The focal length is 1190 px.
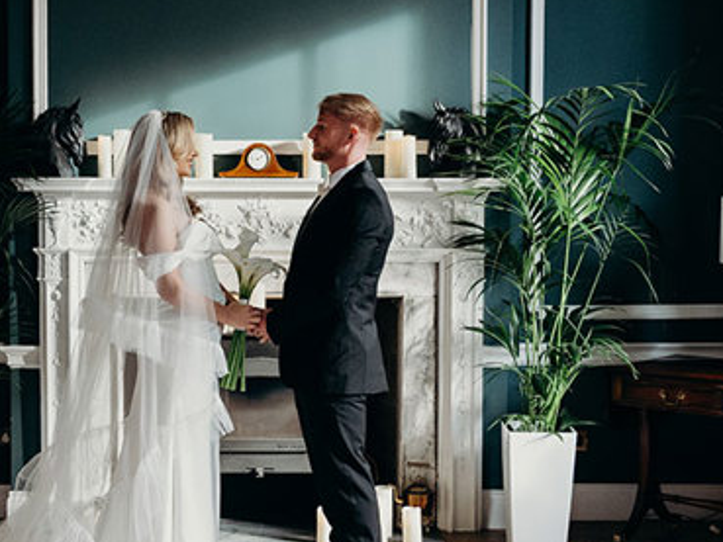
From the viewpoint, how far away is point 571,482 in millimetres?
5082

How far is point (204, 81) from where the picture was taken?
5326 mm

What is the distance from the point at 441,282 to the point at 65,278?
5.55 feet

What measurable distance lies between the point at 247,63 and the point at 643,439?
240 cm

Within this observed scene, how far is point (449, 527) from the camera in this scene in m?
5.43

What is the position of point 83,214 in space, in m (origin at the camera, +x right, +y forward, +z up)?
(-1.24, 5.21, 0.25)

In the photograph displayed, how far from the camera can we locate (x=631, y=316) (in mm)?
5618

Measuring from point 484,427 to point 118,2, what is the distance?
2.56 m

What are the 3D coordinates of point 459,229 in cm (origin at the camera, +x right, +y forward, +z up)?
(44, 543, 19)

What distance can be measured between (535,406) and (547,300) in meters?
0.67

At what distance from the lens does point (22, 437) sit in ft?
17.3

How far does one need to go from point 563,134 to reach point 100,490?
7.92 ft

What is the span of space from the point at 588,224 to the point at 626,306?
0.42 meters

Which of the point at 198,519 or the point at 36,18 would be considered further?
the point at 36,18

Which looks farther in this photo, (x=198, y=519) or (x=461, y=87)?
(x=461, y=87)

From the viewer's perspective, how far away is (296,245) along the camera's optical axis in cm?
413

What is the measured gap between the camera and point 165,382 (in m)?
3.98

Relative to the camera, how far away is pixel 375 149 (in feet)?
17.8

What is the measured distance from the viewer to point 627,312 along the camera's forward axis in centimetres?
561

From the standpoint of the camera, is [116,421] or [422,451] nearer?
[116,421]

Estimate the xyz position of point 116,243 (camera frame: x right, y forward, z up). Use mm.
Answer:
(-839, 4020, 94)
